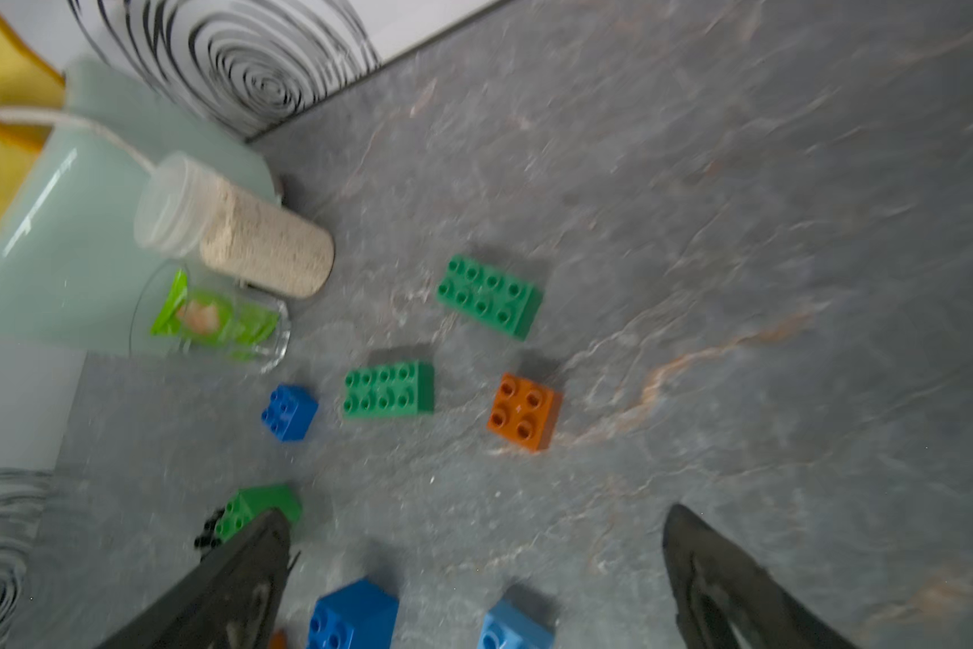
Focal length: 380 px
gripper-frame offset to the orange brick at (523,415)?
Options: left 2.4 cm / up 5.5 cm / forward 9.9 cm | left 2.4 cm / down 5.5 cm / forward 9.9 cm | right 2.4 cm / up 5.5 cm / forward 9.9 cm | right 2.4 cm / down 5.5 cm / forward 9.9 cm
right 2.4 cm / down 5.5 cm / forward 9.9 cm

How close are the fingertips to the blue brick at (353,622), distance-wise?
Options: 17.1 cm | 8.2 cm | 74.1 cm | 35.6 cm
17.1 cm

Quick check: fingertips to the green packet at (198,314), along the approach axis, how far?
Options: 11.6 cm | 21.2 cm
21.2 cm

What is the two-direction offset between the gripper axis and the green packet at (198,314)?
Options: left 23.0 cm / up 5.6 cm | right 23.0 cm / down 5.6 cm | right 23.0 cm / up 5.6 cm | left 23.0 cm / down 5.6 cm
left 23.0 cm / down 5.6 cm

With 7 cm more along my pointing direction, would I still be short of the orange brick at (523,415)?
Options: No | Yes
Yes

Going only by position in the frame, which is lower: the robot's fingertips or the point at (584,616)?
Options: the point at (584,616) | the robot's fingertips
the point at (584,616)

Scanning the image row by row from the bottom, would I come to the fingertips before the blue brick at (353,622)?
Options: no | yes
no

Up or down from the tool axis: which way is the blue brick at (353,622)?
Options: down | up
down

